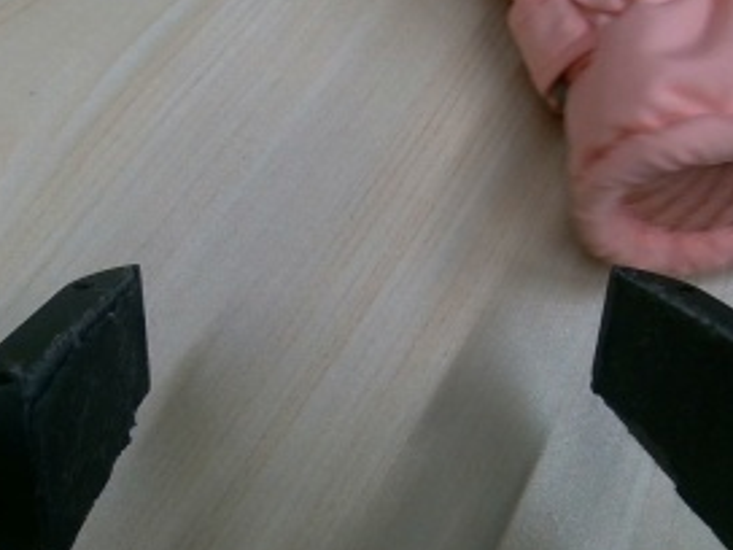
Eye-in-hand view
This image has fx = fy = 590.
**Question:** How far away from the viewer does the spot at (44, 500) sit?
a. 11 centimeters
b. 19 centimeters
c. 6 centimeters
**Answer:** c. 6 centimeters

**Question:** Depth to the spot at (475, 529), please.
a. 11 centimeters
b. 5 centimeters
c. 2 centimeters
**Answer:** a. 11 centimeters

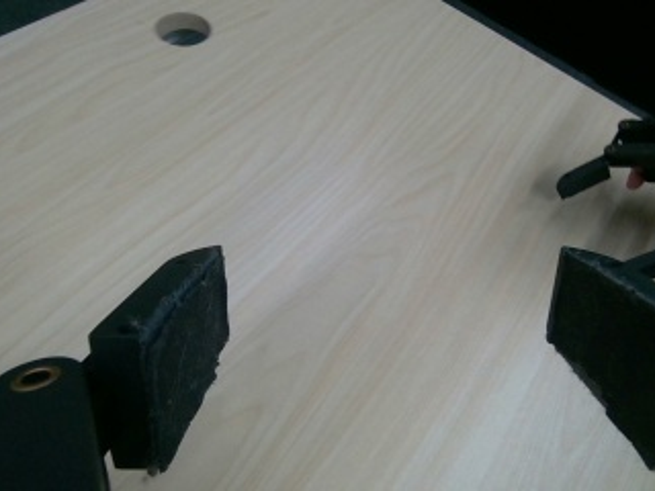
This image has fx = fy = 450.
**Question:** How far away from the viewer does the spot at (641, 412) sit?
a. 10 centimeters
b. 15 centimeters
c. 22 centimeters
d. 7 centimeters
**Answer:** d. 7 centimeters

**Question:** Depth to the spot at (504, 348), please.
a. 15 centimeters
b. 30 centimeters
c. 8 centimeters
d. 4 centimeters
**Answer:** b. 30 centimeters

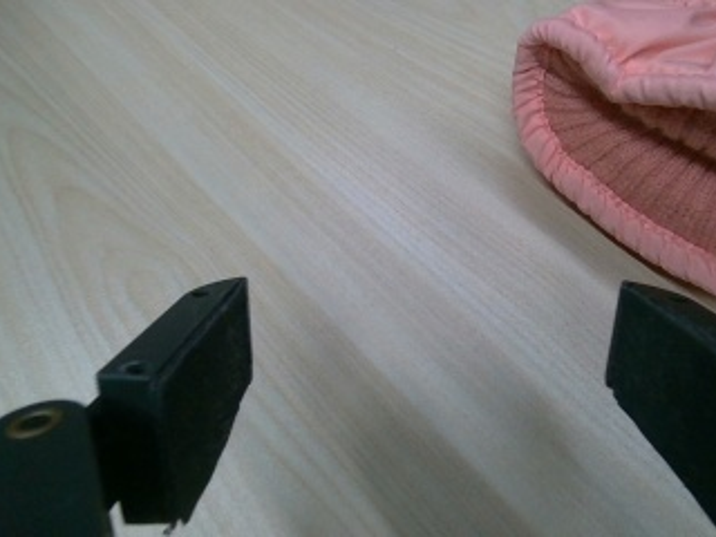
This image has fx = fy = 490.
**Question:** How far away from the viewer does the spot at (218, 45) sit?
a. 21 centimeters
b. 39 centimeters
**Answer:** a. 21 centimeters

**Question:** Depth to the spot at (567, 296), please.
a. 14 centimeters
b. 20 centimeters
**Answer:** a. 14 centimeters

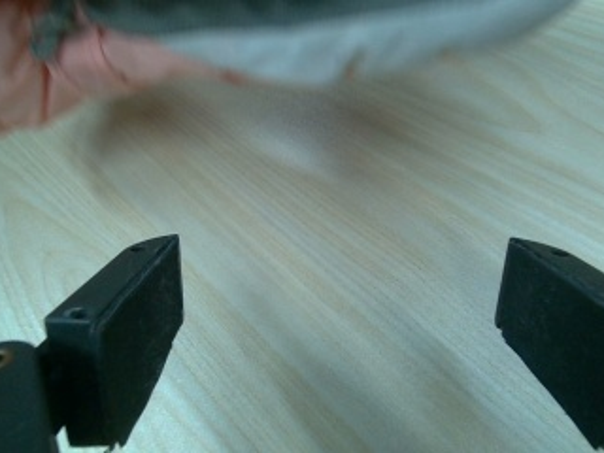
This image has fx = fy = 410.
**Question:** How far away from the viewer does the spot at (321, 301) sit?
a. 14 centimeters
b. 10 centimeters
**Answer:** a. 14 centimeters

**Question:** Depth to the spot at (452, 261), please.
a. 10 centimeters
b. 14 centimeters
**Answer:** b. 14 centimeters

